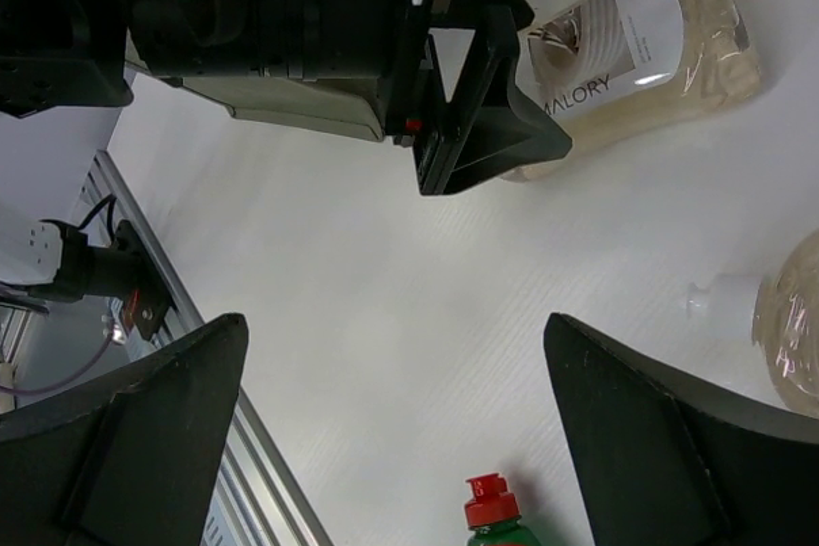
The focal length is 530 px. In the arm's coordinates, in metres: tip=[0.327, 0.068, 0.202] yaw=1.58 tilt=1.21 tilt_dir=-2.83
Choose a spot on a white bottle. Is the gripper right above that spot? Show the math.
White bottle: at (781, 312)
Spot straight below the gripper: (615, 353)
Offset right in the image ≈ 0.082 m
Offset up in the image ≈ 0.011 m
Image right, in the arm's axes = (cos(yaw), sin(yaw)) = (cos(1.58), sin(1.58)) = (-0.009, 1.000)
Image up, in the arm's axes = (-sin(yaw), cos(yaw)) = (-1.000, -0.009)
Move = offset right × image right + offset up × image up = 0.082 × (-0.009, 1.000) + 0.011 × (-1.000, -0.009) = (-0.012, 0.082) m
Target = tip + move = (0.327, 0.068) + (-0.012, 0.082) = (0.315, 0.150) m
Distance to move = √((-0.012)² + 0.082²) = 0.083 m
Lined up (within 0.02 m)? 0.083 ≥ 0.02, so no
